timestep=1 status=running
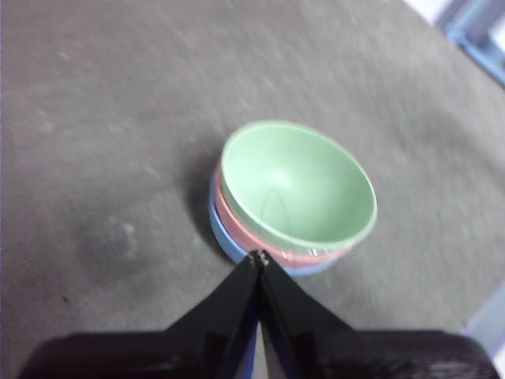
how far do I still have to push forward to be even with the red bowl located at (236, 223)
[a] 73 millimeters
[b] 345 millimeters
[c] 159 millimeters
c
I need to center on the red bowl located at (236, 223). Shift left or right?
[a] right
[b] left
b
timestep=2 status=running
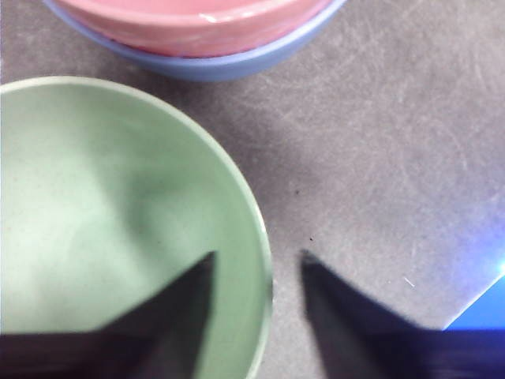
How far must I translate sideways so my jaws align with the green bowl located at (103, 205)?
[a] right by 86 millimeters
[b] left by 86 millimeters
b
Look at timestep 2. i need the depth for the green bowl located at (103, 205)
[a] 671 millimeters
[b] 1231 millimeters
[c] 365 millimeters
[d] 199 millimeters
d
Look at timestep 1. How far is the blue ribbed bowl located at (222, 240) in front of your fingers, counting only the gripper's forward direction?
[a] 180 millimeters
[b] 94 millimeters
a
